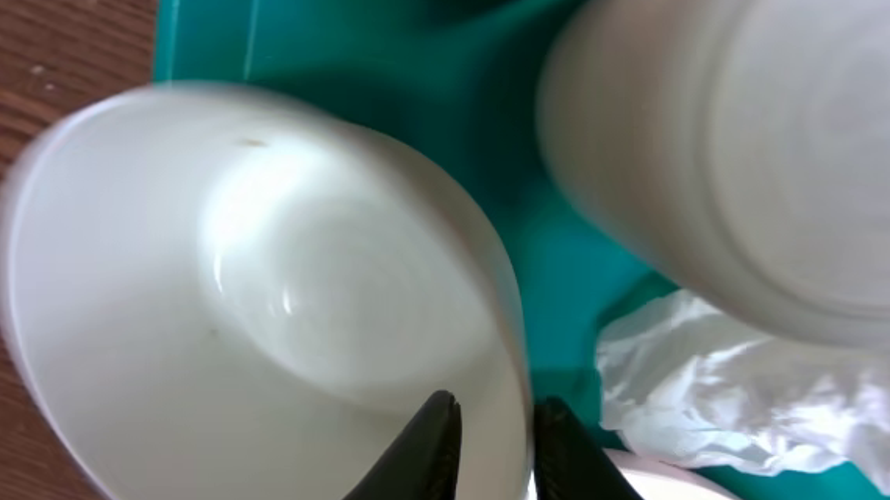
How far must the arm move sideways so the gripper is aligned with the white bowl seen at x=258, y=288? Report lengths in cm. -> left: 6.2
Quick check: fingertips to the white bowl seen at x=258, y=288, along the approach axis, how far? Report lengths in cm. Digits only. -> 4.1
